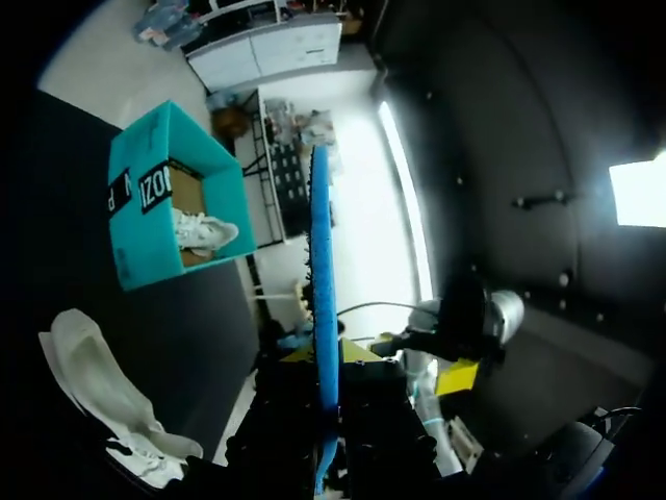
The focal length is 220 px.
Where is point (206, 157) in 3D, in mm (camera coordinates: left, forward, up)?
(337, 466, 259)

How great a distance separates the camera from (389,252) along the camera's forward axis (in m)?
3.293

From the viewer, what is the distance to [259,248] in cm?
300.4

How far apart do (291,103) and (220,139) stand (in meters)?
1.271

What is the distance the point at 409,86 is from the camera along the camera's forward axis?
8.666 ft

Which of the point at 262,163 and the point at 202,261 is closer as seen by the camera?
the point at 202,261

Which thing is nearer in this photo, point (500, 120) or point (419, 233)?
point (500, 120)

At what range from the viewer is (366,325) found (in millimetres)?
3331

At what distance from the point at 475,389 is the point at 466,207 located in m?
3.141

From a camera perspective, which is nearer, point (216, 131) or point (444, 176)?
point (216, 131)

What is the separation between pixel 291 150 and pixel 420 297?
2.970 meters

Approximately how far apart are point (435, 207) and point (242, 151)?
304.0cm

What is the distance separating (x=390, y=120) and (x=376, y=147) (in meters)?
0.575

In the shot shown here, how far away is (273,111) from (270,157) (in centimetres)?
92.5

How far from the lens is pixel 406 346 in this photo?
0.251 m

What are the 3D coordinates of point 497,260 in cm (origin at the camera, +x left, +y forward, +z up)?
(-214.0, 231.0, -6.0)

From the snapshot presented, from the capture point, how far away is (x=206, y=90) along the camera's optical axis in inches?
78.89

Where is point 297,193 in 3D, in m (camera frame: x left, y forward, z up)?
(0.471, 2.649, 0.789)

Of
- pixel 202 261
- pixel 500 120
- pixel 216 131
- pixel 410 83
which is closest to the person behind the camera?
pixel 202 261

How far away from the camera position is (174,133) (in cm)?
29.7

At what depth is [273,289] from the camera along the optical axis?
3125mm

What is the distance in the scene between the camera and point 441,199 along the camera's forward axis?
9.563 ft

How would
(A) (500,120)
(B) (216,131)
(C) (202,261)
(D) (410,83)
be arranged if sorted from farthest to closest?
(D) (410,83) > (B) (216,131) > (A) (500,120) > (C) (202,261)
